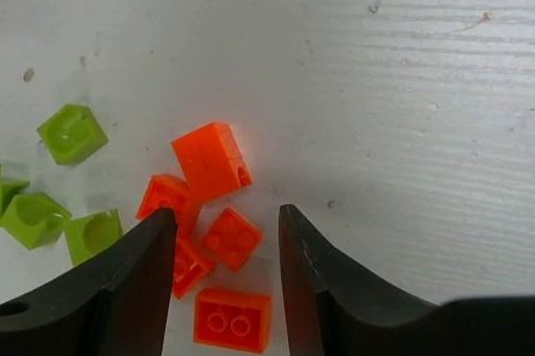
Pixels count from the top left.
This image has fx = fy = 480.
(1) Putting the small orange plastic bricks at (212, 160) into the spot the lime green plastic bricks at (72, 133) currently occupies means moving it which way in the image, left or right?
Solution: left
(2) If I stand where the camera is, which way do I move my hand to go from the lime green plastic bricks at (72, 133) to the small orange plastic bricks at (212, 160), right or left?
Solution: right
